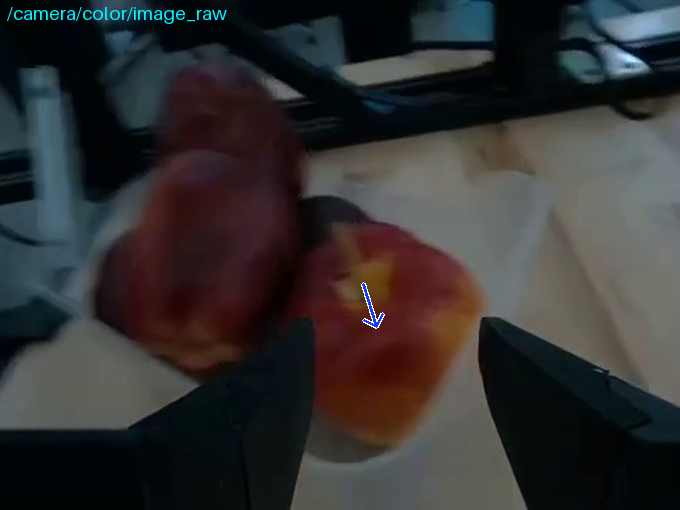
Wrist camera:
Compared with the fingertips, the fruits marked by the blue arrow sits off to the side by 0.005 m left.
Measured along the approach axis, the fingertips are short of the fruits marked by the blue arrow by 0.031 m.
